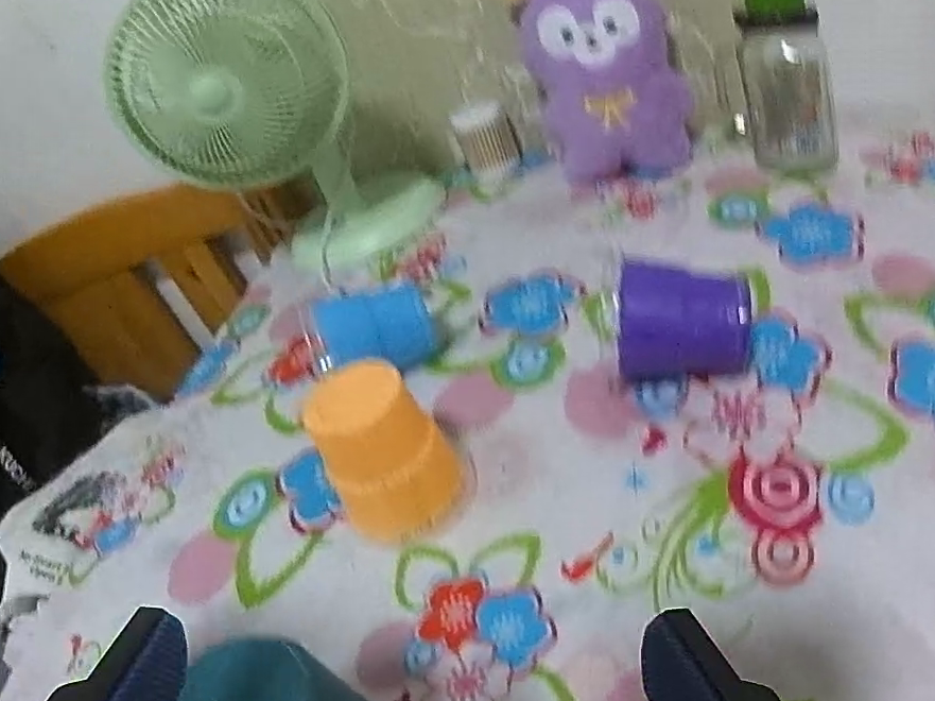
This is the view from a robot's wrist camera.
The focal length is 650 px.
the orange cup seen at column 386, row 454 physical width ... 6.2 cm
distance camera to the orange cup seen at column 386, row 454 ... 31.1 cm
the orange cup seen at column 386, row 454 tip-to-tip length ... 9.4 cm
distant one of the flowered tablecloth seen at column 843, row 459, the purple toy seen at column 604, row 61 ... The purple toy
